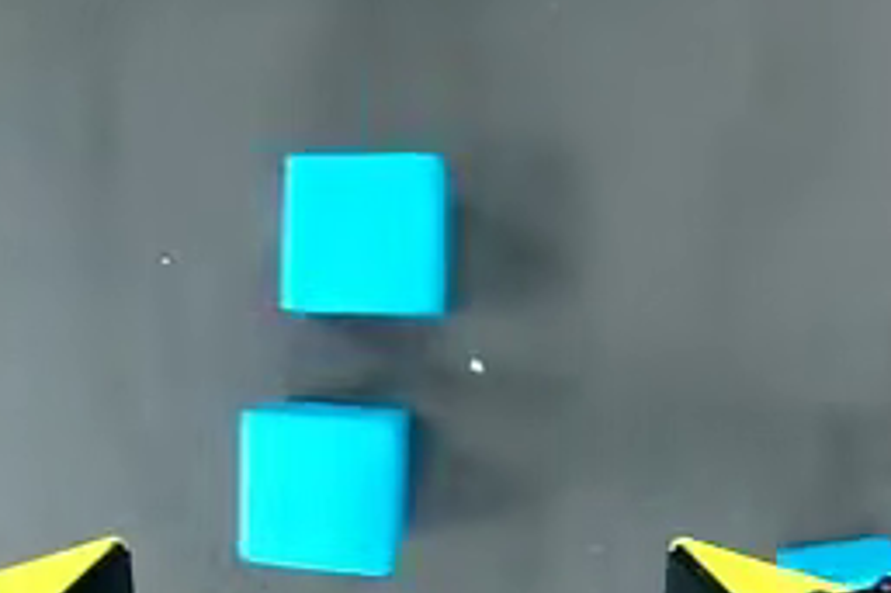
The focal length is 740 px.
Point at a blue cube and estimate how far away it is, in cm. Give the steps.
Position in the image: (369, 213)
Edges: (282, 235), (445, 235)
Size in pixels = 445 - 282 = 163 px
Actual size: about 3.1 cm
Distance = focal length * actual size / size in pixels = 740 * 3.1 / 163 = 14.1 cm
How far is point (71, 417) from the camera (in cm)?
16.8
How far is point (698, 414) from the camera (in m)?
0.16
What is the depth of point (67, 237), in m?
0.17
